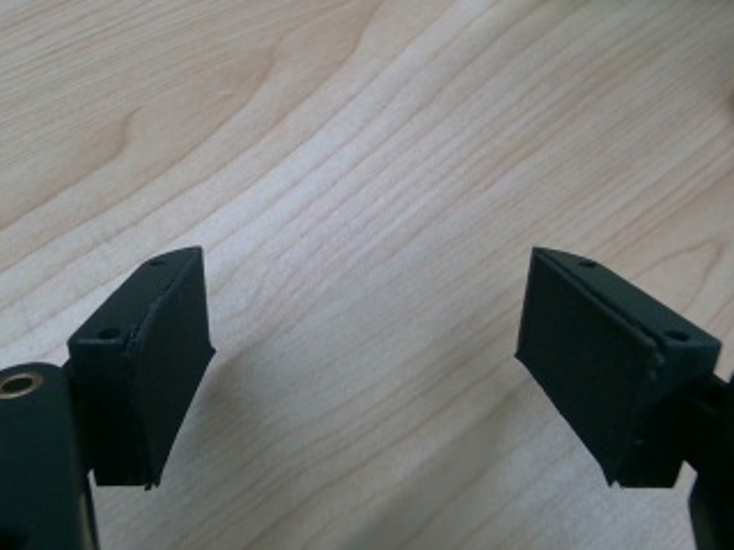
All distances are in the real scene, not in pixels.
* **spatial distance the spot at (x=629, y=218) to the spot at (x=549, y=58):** 2.5 inches.
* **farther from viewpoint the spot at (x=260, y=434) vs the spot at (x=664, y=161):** The spot at (x=664, y=161).
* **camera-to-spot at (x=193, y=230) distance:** 4.9 inches.
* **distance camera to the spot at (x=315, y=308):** 4.6 inches.
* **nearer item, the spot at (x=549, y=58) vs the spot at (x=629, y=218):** The spot at (x=629, y=218).
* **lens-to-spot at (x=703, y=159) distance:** 5.8 inches.
